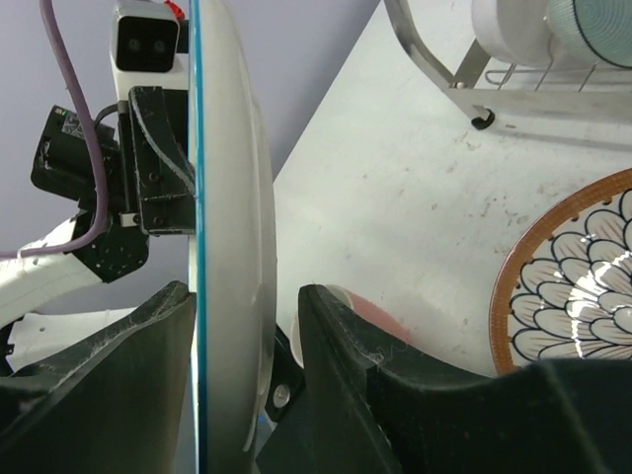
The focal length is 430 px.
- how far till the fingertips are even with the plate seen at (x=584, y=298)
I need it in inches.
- Roughly 3.0 inches
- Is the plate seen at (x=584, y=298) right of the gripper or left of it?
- Right
